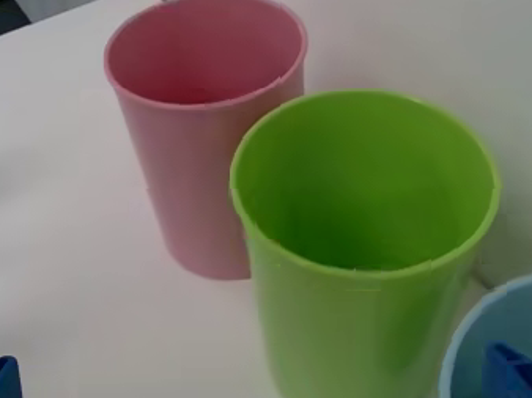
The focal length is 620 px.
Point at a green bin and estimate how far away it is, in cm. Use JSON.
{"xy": [361, 243], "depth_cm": 55.4}
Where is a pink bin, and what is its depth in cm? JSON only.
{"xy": [184, 88], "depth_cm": 62.0}
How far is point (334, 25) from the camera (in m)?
0.635
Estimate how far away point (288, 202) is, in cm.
49.5
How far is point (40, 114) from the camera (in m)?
0.814
